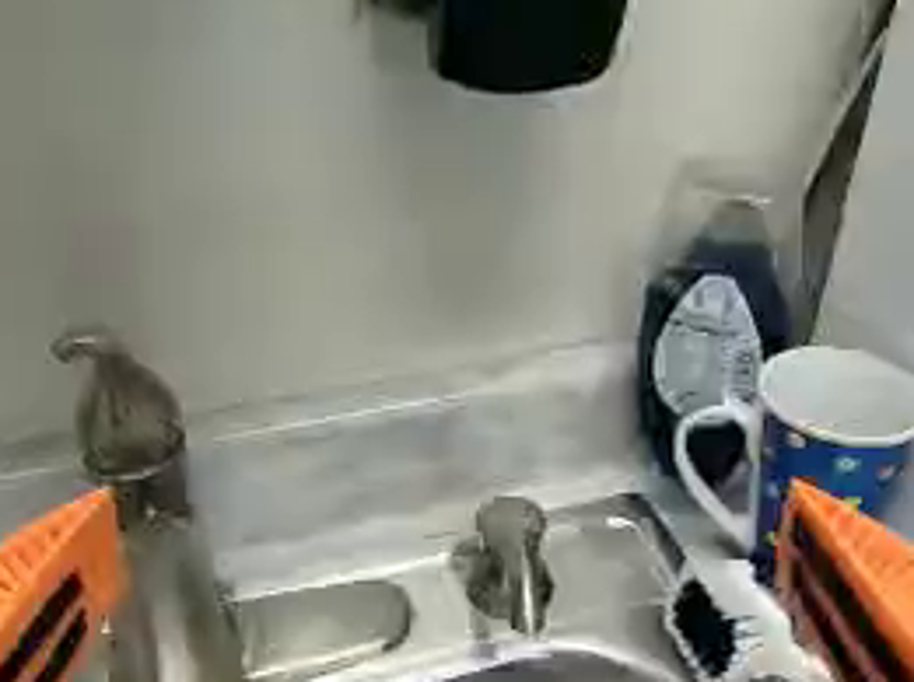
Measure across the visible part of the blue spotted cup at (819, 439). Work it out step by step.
Real span ≈ 14.0 cm
Edges: (708, 515), (911, 377)
Span in pixels = √((911 - 708)² + (515 - 377)²) = 245 px
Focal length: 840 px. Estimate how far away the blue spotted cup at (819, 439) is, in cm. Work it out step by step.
Depth = focal length × real span / span in pixels = 840 × 14.0 / 245 = 48.0 cm
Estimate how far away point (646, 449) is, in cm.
59.8
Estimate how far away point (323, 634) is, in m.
0.49
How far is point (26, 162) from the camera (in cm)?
41.9
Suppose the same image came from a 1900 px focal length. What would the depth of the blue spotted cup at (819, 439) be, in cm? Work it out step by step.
Depth = focal length × real span / span in pixels = 1900 × 14.0 / 245 = 108.6 cm
